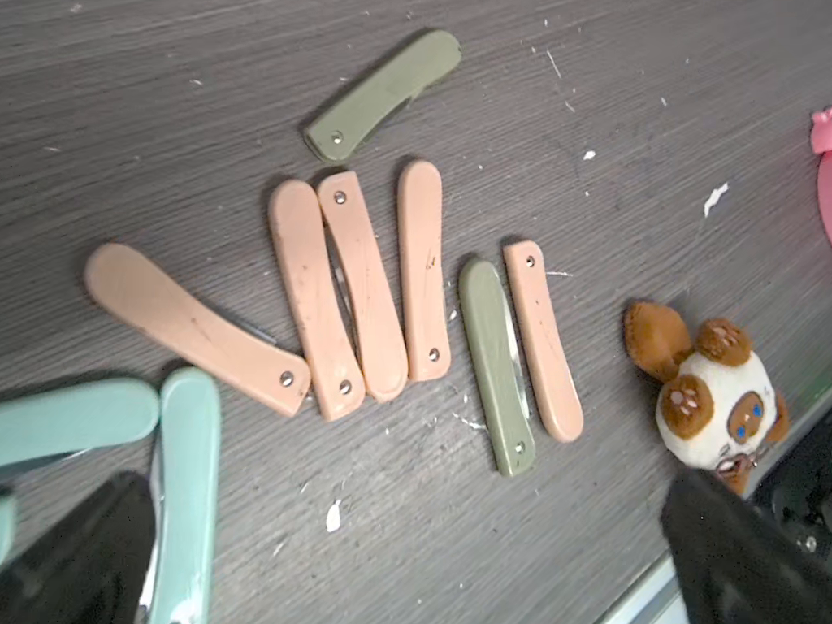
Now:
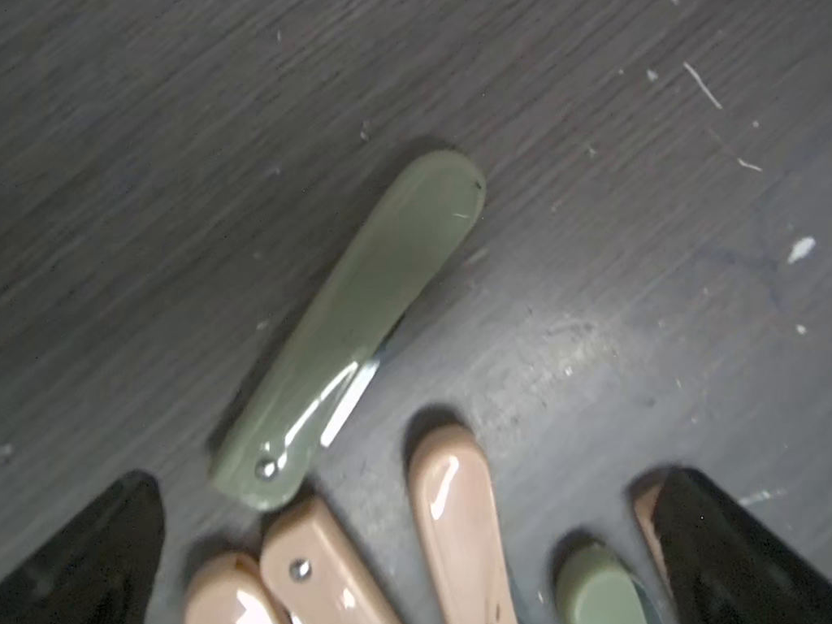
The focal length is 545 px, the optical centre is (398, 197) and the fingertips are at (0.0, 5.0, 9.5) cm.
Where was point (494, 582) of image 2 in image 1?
[434, 245]
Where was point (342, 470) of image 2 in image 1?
[361, 170]
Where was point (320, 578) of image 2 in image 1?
[350, 207]
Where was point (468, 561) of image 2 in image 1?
[422, 231]
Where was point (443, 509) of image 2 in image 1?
[413, 199]
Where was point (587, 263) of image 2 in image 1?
[496, 118]
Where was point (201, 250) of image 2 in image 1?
[324, 32]
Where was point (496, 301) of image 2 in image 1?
[452, 118]
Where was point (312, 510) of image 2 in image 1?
[349, 171]
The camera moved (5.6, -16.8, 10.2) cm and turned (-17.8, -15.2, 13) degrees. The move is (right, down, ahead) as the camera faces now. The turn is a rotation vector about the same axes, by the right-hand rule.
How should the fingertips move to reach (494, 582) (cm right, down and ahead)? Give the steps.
In image 1: (434, 245)
Lens distortion: small
Corrected for the turn = (434, 245) rotated by (17.8, 15.2, -13) degrees = (579, 44)
Disparity in y = 44 - 582 = -538 px
Pixels from centre = 44 - 197 = -153 px
Depth = (focal length * move down - pixels from centre * move ahead) / disparity = (545 * (-16.8) - (-153) * 10.2) / (-538) = (-9156 - (-1560.6)) / (-538) = -7595.4 / (-538) = 14.1 cm
Right of the camera ≈ 2.5 cm
Down from the camera ≈ 9.3 cm
Offset = (right, down, depth) - fingertips = (2.5, 9.3, 14.1) - (0.0, 5.0, 9.5) = (2.5, 4.3, 4.6) cm
Between the fingers? no
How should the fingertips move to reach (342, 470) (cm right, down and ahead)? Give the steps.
In image 1: (361, 170)
Lens distortion: small
Corrected for the turn = (361, 170) rotated by (17.8, 15.2, -13) degrees = (483, -17)
Disparity in y = -17 - 470 = -487 px
Pixels from centre = -17 - 197 = -214 px
Depth = (focal length * move down - pixels from centre * move ahead) / disparity = (545 * (-16.8) - (-214) * 10.2) / (-487) = (-9156 - (-2182.8)) / (-487) = -6973.2 / (-487) = 14.3 cm
Right of the camera ≈ -1.5 cm
Down from the camera ≈ 6.7 cm
Offset = (right, down, depth) - fingertips = (-1.5, 6.7, 14.3) - (0.0, 5.0, 9.5) = (-1.5, 1.7, 4.8) cm
Between the fingers? no
